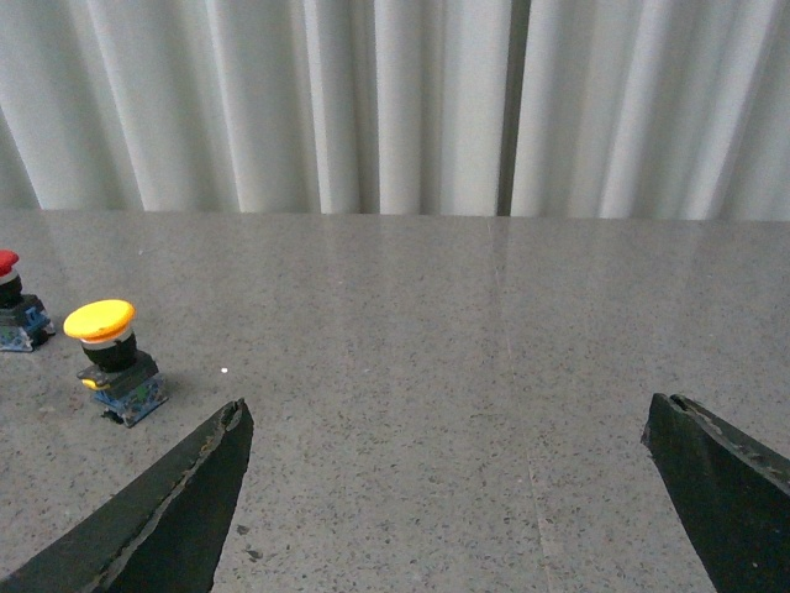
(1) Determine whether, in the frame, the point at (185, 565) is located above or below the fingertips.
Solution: below
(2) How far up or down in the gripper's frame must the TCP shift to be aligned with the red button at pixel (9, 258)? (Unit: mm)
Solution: down 89mm
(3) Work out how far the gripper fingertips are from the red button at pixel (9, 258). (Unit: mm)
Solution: 414mm
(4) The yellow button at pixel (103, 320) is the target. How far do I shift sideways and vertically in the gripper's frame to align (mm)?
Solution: left 185mm; down 88mm
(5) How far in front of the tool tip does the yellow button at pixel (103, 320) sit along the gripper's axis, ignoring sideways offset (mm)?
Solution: 174mm
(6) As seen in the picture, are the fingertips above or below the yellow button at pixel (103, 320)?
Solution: below
